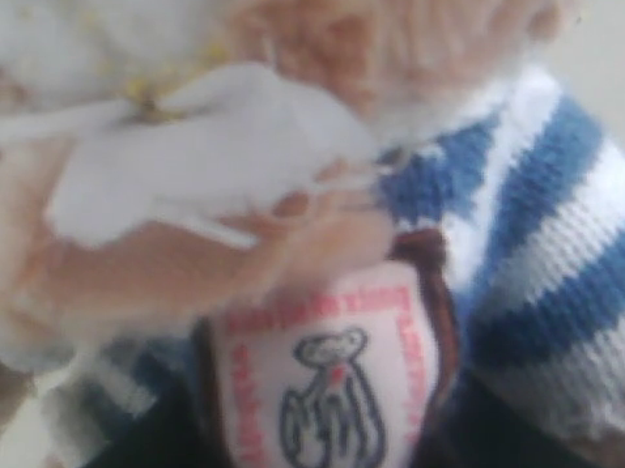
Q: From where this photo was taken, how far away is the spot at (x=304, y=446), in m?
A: Roughly 0.069 meters
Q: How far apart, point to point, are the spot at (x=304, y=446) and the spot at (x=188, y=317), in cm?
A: Roughly 1.8 centimeters
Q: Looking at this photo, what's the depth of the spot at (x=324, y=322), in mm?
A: Roughly 70 millimeters
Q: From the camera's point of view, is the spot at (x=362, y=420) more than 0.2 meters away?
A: No
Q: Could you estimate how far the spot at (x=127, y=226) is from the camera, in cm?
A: Roughly 7.2 centimeters
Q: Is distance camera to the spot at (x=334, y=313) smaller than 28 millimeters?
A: No
